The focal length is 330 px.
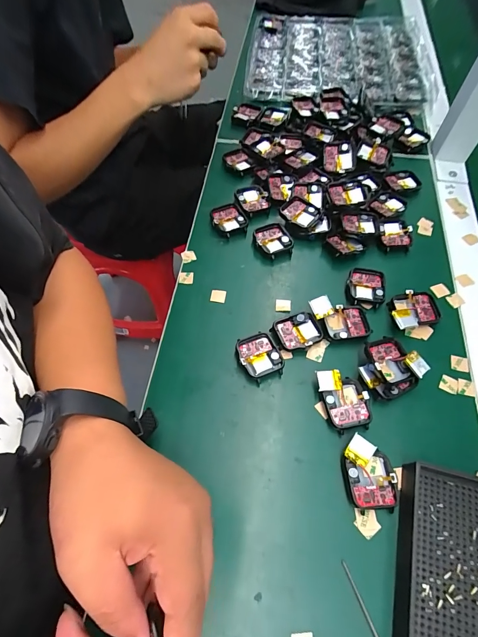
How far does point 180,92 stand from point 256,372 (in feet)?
1.31

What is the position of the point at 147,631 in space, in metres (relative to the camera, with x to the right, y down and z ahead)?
(-0.050, 0.171, 0.158)

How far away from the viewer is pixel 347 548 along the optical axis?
0.756 feet

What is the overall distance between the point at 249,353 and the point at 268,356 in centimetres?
1.8

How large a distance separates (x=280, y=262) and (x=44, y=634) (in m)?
0.37

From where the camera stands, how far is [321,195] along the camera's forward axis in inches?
16.70

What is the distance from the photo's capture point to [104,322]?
0.28m

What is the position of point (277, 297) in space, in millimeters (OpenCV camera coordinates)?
(41, -20, 362)

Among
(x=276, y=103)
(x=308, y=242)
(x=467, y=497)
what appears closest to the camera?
(x=467, y=497)

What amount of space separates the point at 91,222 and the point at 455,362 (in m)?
0.62

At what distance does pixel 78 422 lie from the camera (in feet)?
0.64

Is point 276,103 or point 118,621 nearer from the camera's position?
point 118,621

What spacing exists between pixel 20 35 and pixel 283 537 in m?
0.56

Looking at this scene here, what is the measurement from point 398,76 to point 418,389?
53.2cm

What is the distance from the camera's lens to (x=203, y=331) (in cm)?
33.4

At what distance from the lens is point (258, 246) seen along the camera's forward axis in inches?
15.29

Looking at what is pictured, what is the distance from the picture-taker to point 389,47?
2.039 ft

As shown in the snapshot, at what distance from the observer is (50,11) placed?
0.42 m

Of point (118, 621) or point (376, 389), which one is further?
point (376, 389)

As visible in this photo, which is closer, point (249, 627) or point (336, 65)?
point (249, 627)

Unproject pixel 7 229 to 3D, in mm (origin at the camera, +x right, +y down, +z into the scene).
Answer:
(-143, -53, 208)

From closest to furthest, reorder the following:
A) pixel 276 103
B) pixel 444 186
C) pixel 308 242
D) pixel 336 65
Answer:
pixel 308 242 → pixel 444 186 → pixel 276 103 → pixel 336 65

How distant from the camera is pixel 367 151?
465 millimetres
